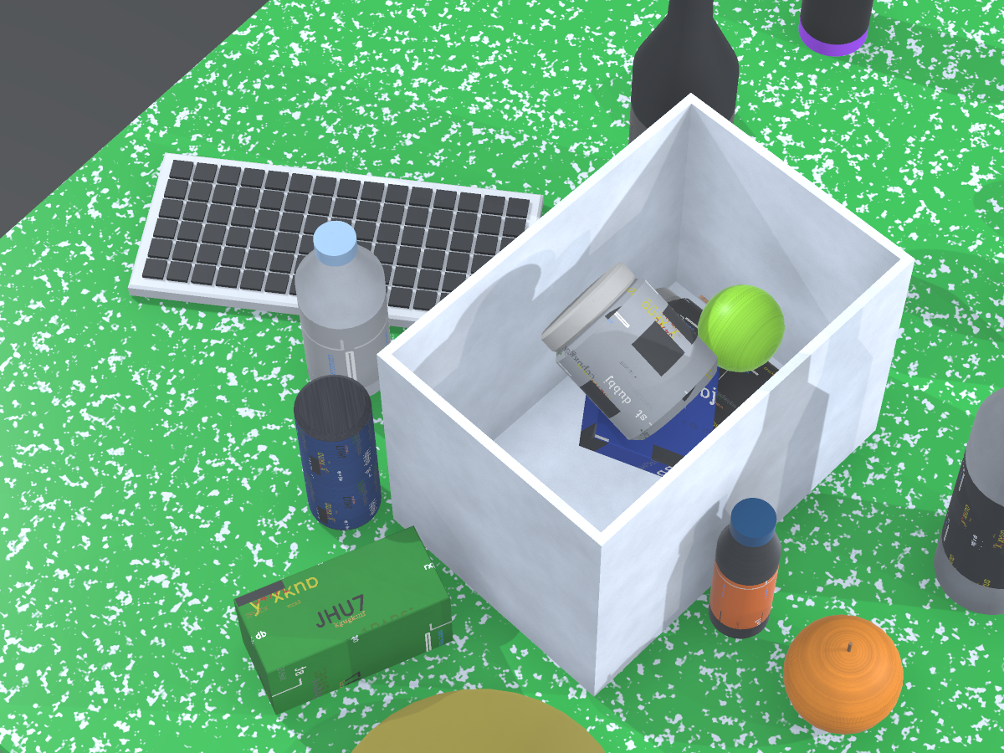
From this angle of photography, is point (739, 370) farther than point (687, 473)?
Yes

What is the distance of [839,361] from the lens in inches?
63.96

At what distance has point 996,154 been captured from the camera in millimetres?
1929

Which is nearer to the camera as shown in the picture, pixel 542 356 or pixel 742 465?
pixel 742 465

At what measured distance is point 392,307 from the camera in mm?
1841

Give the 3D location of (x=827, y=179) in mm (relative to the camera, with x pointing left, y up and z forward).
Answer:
(-255, 155, 1917)

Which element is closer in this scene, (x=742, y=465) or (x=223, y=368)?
(x=742, y=465)

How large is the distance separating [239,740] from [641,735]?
0.275m

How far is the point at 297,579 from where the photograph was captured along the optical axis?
1.659m

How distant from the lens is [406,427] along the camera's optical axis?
1.621 metres

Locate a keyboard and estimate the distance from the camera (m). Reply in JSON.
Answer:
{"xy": [275, 217], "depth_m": 1.883}

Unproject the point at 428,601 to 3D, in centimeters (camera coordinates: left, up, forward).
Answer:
(4.9, -15.2, 164.9)

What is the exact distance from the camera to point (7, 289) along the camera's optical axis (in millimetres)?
1871

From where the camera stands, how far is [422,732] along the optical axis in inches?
65.21

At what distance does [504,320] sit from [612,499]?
0.574 ft

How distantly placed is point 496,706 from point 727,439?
260mm

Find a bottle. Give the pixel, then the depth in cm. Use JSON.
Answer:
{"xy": [342, 306], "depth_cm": 171.3}

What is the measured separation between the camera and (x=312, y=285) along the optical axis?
1713mm

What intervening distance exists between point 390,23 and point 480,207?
0.213 metres
